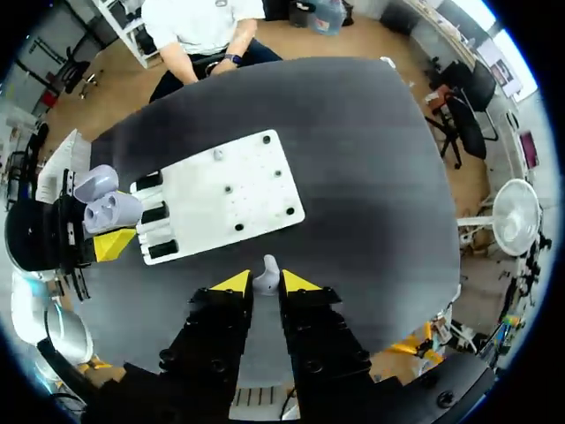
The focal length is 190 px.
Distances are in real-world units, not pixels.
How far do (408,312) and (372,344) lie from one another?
10.3 cm

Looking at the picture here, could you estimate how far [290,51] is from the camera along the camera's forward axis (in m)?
1.16

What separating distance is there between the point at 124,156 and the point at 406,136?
61.2 centimetres

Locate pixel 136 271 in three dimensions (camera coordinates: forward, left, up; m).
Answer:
(0.282, 0.269, -0.130)

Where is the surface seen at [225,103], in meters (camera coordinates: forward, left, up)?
(0.309, 0.088, 0.194)

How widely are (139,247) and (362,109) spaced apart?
20.27 inches

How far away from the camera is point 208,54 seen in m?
0.62

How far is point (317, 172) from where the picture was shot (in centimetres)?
29.4

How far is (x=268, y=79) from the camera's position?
1.029 ft

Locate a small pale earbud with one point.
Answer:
(268, 271)

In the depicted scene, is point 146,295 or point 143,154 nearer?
point 146,295

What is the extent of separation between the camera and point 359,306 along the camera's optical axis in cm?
27.4

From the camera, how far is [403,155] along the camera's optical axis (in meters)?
0.30

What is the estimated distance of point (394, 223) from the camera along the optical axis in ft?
0.94

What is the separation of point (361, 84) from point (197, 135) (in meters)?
0.36

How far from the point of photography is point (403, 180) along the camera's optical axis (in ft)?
0.96

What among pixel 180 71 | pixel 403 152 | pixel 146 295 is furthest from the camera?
pixel 180 71
